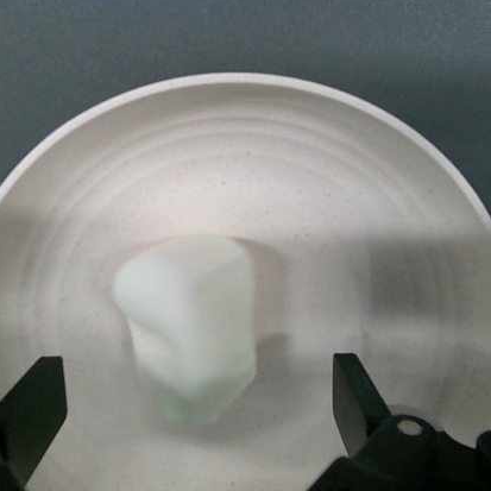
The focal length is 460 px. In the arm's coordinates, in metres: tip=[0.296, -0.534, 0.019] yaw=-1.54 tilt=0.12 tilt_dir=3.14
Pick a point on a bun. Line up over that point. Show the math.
Bun: at (189, 332)
Going straight down, the gripper lands at: (204, 354)
Error right in the image ≈ -0.005 m
Error up in the image ≈ 0.009 m
Image right, in the arm's axes = (cos(yaw), sin(yaw)) = (cos(-1.54), sin(-1.54)) = (0.031, -1.000)
Image up, in the arm's axes = (-sin(yaw), cos(yaw)) = (1.000, 0.031)
Move = error right × image right + error up × image up = -0.005 × (0.031, -1.000) + 0.009 × (1.000, 0.031) = (0.009, 0.005) m
Goal = tip + move = (0.296, -0.534) + (0.009, 0.005) = (0.305, -0.529) m
Distance to move = √(0.009² + 0.005²) = 0.010 m
Lined up to begin with (within 0.02 m)? 0.010 < 0.02, so yes
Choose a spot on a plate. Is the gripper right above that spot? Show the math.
Plate: at (58, 218)
Going straight down, the gripper lands at: (204, 354)
Error right in the image ≈ -0.050 m
Error up in the image ≈ 0.059 m
Image right, in the arm's axes = (cos(yaw), sin(yaw)) = (cos(-1.54), sin(-1.54)) = (0.031, -1.000)
Image up, in the arm's axes = (-sin(yaw), cos(yaw)) = (1.000, 0.031)
Move = error right × image right + error up × image up = -0.050 × (0.031, -1.000) + 0.059 × (1.000, 0.031) = (0.057, 0.052) m
Goal = tip + move = (0.296, -0.534) + (0.057, 0.052) = (0.353, -0.482) m
Distance to move = √(0.057² + 0.052²) = 0.077 m
Lined up (within 0.02 m)? 0.077 ≥ 0.02, so no
